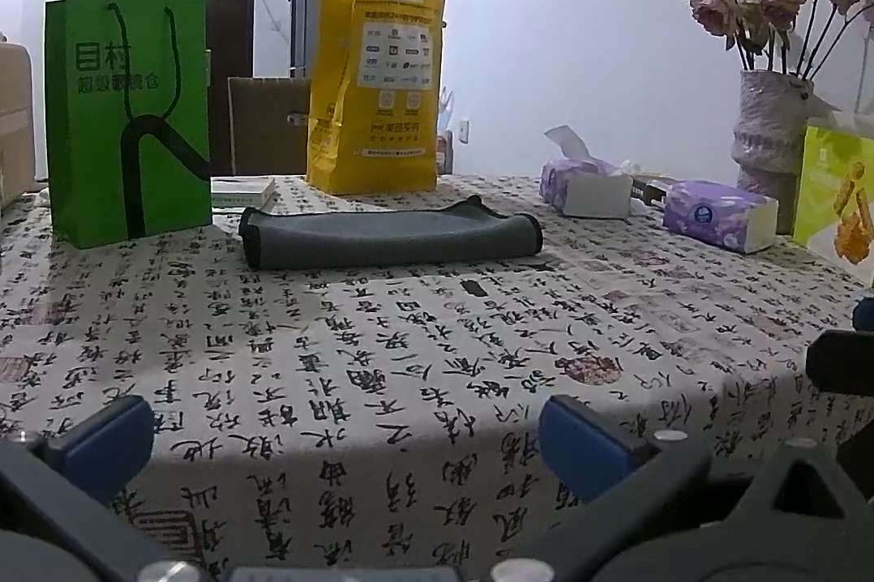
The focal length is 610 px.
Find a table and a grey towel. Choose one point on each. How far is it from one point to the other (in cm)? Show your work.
Table: pixel (352, 361), depth ≈ 37.7 cm
Grey towel: pixel (390, 239), depth ≈ 56.2 cm
Difference in the image plane ≈ 8.8 cm
Depth difference = 56.2 - 37.7 = 18.5 cm
Straight-line distance = √(difference in the image plane² + depth difference²) = √(8.8² + 18.5²) = 20.5 cm
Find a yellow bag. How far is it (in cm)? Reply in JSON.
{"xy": [376, 89], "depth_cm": 83.6}
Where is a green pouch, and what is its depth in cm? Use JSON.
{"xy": [854, 198], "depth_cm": 55.2}
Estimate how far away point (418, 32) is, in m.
0.83
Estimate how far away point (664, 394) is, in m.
0.33
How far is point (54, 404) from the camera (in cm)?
30.6
